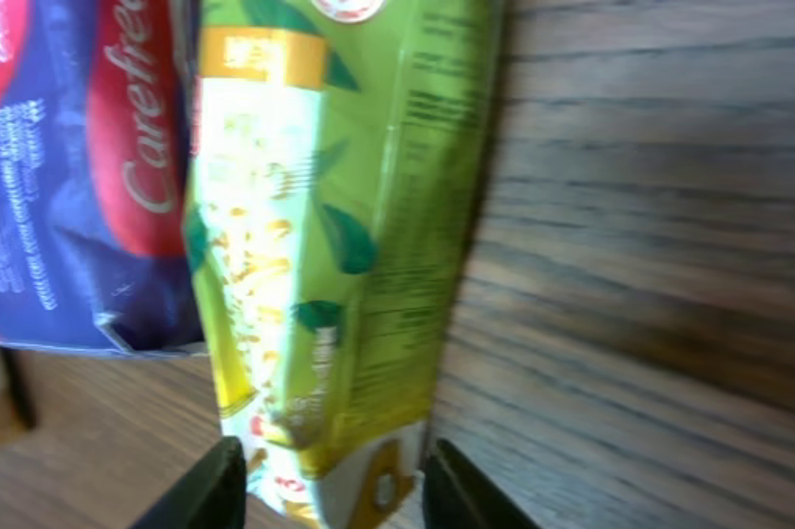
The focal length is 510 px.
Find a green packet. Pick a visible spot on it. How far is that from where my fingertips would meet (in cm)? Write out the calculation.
Where the fingertips would meet: at (330, 465), depth ≈ 9.5 cm
Green packet: at (341, 94), depth ≈ 8.5 cm
Ahead = object depth - fingertip depth = 8.5 - 9.5 = -1.0 cm
Right of the fingertips ≈ 0.2 cm
Down from the fingertips ≈ -6.6 cm
Distance = √(ahead² + right² + down²) = √((-1.0)² + 0.2² + (-6.6)²) = 6.7 cm
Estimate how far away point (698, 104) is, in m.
0.096
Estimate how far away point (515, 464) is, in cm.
12.8
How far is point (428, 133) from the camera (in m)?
0.094
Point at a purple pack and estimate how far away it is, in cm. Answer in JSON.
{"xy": [25, 96], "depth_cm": 11.3}
